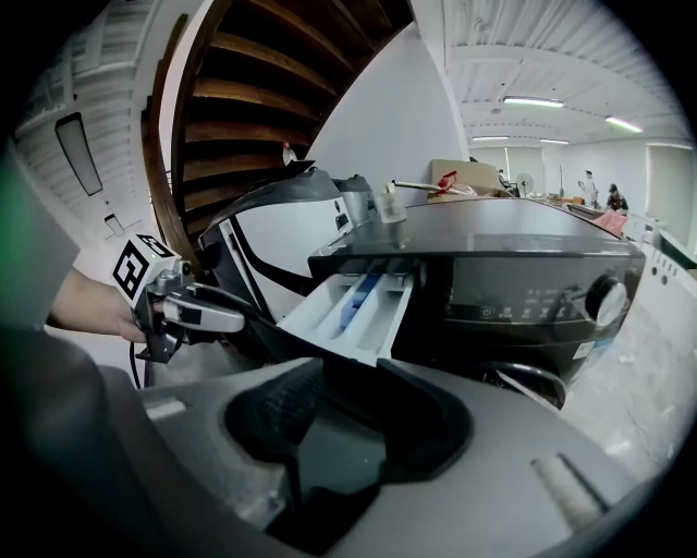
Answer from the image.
1. Need depth of the point at (x=259, y=300) from the camera.
Approximately 64.4 centimeters.
2. I want to know how far the point at (x=197, y=270) is from the camera.
About 108.5 centimeters.
3. From where this photo was taken, how far away is the point at (x=314, y=229)?
Maybe 53.2 centimeters.
4. Measure the straight-line distance from the point at (x=361, y=130) to the point at (x=480, y=251).
Looks like 172.6 centimeters.
5. what is distance of the point at (x=487, y=178) to the camera
About 97.0 centimeters.
